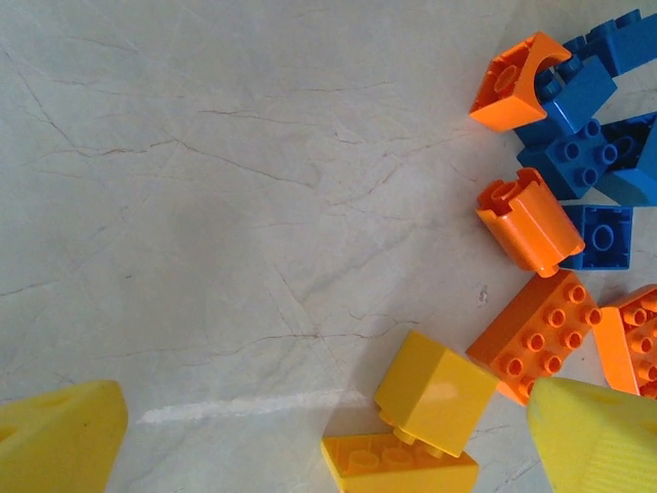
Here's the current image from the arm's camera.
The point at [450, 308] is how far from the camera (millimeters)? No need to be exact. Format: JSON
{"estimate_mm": 201}
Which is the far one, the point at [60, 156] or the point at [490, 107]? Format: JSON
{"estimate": "point at [490, 107]"}
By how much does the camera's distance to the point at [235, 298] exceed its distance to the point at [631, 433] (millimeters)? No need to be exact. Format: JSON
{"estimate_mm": 108}
